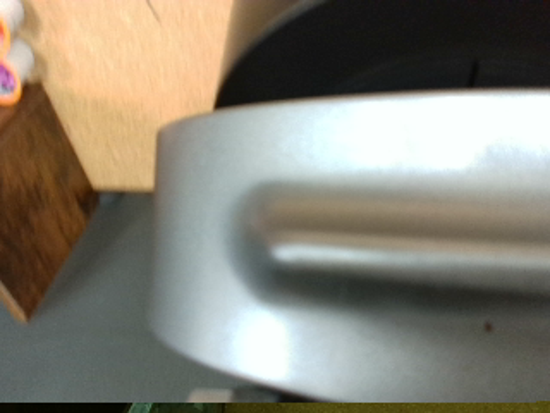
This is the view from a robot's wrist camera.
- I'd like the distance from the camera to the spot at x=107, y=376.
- 44.0 centimeters
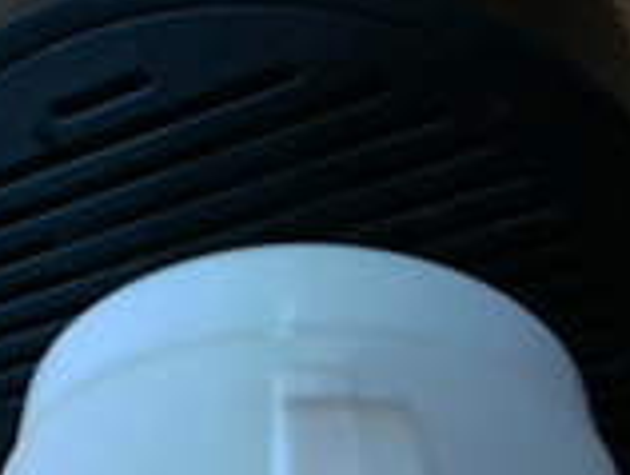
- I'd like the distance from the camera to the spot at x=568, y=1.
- 15.5 centimeters
